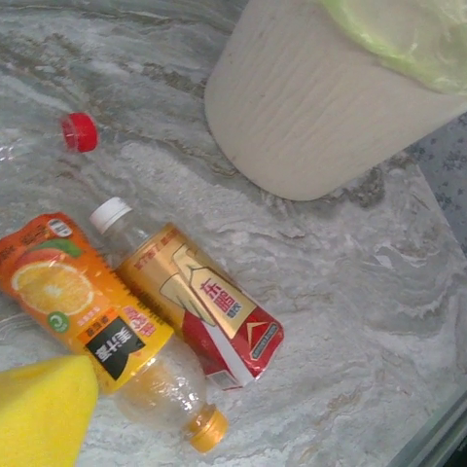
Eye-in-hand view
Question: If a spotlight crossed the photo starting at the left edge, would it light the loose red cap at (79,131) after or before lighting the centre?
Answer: Before.

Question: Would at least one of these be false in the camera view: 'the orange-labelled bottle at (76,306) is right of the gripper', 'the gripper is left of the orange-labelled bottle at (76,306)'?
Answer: Yes.

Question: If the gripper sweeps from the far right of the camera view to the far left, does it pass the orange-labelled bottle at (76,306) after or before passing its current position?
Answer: After.

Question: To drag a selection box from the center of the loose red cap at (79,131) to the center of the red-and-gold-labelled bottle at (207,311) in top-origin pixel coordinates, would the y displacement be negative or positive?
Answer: Positive.

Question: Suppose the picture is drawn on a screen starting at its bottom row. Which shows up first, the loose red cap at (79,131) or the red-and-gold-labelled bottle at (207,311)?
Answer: The red-and-gold-labelled bottle.

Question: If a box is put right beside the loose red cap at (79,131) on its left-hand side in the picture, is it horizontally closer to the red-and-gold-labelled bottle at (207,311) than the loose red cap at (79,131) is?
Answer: No.

